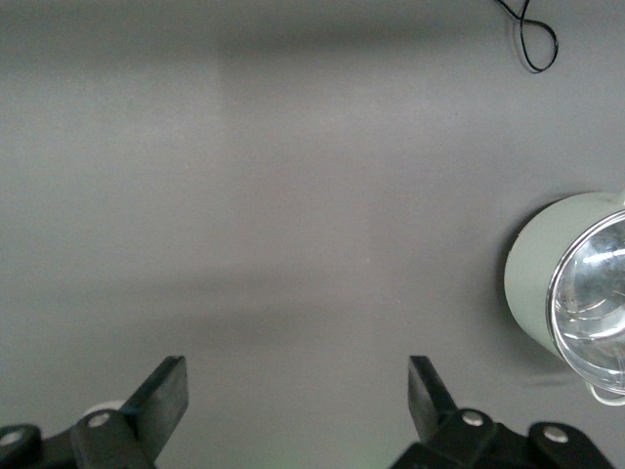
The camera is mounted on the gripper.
The spot at (327, 144) appears at a camera distance of 0.555 m.
The camera sees the spot at (408, 29) at a depth of 0.523 m.
The camera depth at the spot at (181, 61) is 0.534 m.
